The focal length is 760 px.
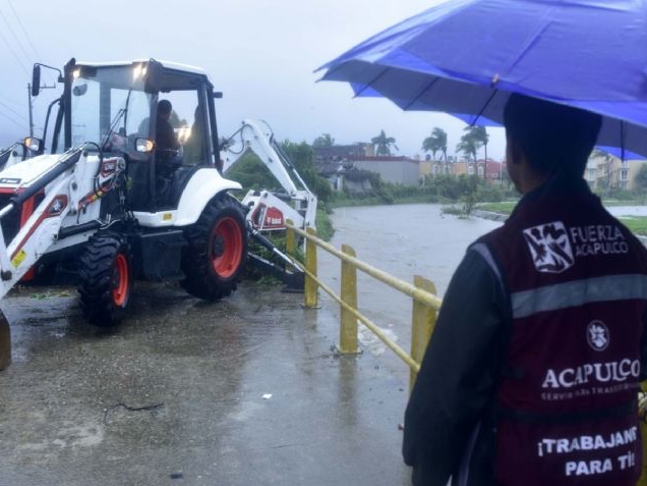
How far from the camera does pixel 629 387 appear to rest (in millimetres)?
2095

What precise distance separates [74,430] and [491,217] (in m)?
29.9

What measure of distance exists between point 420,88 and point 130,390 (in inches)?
156

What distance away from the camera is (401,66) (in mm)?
2081

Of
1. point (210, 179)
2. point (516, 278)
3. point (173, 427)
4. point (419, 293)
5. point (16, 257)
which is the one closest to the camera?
point (516, 278)

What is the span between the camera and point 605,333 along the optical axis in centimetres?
203

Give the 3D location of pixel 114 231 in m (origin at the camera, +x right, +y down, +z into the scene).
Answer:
(-2.31, -0.12, 8.42)

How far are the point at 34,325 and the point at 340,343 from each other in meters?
3.46

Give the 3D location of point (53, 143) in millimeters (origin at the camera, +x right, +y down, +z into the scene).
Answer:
(-3244, -1198, 9175)

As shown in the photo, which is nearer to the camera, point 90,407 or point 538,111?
point 538,111

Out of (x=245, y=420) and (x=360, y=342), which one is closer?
(x=245, y=420)

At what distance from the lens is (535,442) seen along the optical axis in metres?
1.95

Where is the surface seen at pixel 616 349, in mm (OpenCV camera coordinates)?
(801, 291, 2057)

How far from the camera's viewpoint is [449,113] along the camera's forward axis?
3.41 m

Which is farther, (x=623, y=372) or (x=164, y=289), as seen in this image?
(x=164, y=289)

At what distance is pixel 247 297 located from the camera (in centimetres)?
1018

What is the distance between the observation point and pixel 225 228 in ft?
33.1

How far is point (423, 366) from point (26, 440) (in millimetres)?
3898

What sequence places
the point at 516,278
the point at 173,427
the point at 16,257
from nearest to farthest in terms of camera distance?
the point at 516,278, the point at 173,427, the point at 16,257

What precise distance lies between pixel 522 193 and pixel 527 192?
0.04 metres

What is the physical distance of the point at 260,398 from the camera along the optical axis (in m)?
5.98

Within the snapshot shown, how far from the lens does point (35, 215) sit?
720 cm

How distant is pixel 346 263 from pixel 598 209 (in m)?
4.84
